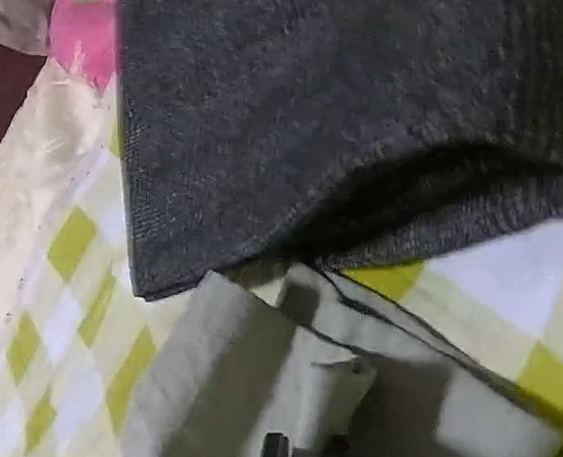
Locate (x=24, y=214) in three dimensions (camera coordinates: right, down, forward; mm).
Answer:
(-280, -21, 620)

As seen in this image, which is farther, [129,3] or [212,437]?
[129,3]

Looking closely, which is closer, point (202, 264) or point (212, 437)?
point (212, 437)

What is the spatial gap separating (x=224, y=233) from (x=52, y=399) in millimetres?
253

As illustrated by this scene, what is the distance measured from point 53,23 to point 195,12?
616 millimetres

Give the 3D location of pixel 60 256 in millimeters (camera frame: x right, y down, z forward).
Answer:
(-187, 20, 489)

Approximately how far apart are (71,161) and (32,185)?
0.098 m

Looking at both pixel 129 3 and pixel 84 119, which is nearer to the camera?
pixel 129 3

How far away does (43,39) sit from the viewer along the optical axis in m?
1.806

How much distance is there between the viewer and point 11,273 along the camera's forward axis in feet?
1.904

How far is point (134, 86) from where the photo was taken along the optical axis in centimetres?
28.1

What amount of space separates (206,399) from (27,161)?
603 millimetres

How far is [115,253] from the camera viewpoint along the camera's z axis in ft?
1.327

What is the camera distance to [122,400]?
30.7cm

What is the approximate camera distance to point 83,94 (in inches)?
23.86

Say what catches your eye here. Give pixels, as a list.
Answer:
- pants [225,394]

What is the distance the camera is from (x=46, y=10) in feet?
5.888

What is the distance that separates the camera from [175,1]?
0.269 metres
